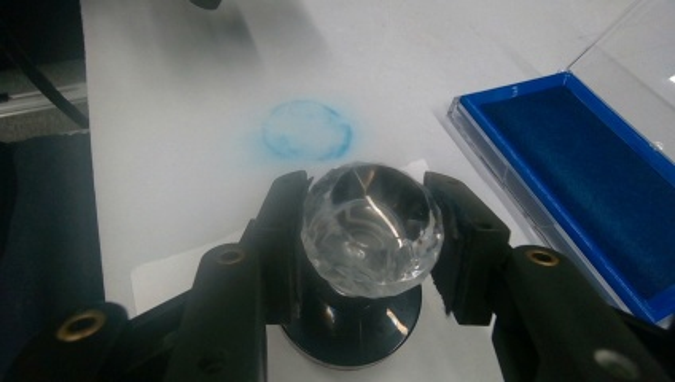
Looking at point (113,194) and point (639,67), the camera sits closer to point (113,194).
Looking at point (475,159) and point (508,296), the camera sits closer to point (508,296).
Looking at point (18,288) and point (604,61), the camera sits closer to point (18,288).
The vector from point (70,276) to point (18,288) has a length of 2.0 centimeters.
